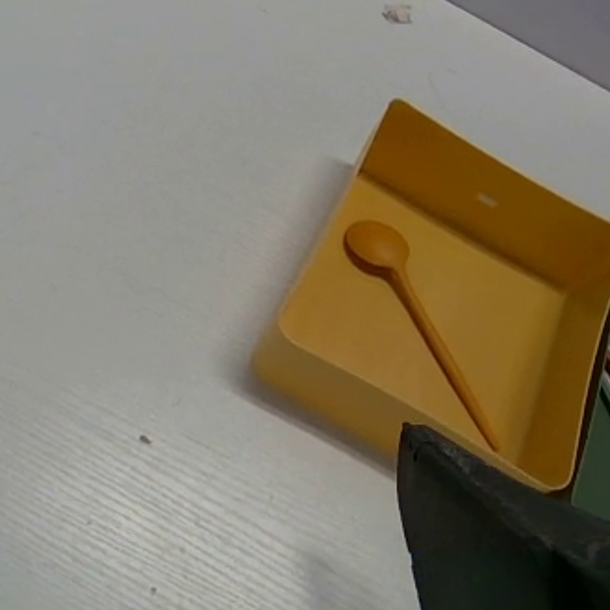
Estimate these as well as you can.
The forward distance from the fingertips along the gripper's axis to the yellow tray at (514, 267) is 30.0 centimetres.
The axial distance from the jaws to the orange spoon is 28.9 centimetres.
Compared with the fingertips, the yellow tray sits off to the side by 21.6 centimetres to the right.
